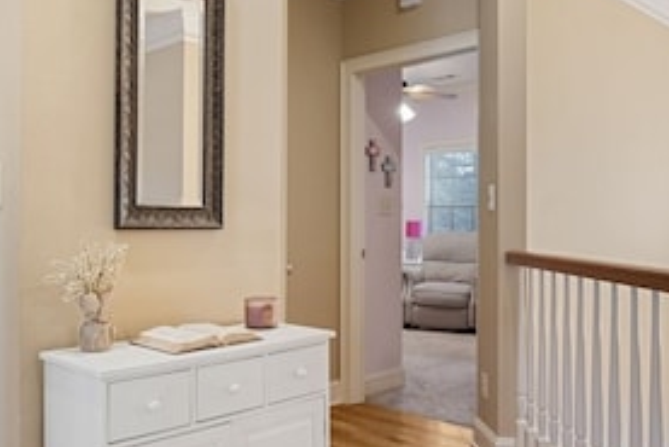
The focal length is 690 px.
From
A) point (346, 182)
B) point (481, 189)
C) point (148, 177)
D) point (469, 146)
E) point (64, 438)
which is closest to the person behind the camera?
point (64, 438)

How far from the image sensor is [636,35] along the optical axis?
480cm

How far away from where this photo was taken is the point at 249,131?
2297 mm

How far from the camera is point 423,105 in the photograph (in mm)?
9728

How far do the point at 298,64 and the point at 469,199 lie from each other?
5633 millimetres

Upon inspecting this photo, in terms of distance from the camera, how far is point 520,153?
3.48 m

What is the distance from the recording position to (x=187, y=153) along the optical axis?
207 centimetres

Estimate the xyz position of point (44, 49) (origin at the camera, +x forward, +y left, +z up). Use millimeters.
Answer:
(1703, 759, 456)

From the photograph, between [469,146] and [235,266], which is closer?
[235,266]

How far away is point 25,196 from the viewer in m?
1.66

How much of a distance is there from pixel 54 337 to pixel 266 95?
1089 millimetres

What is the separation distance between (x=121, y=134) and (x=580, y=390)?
192cm

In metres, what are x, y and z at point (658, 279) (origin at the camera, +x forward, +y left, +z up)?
(2.20, -0.90, -0.16)

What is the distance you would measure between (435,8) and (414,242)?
5.88 m

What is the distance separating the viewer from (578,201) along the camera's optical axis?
13.0 ft

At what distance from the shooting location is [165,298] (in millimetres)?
2013

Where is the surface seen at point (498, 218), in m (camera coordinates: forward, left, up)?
(3.50, -0.75, 0.02)

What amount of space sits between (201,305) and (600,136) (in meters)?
2.91

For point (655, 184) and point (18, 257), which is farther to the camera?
point (655, 184)

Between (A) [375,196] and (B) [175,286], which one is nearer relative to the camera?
(B) [175,286]

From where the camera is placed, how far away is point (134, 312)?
75.7 inches

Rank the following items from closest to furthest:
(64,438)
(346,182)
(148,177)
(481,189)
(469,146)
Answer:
(64,438) < (148,177) < (481,189) < (346,182) < (469,146)

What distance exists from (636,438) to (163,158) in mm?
1699
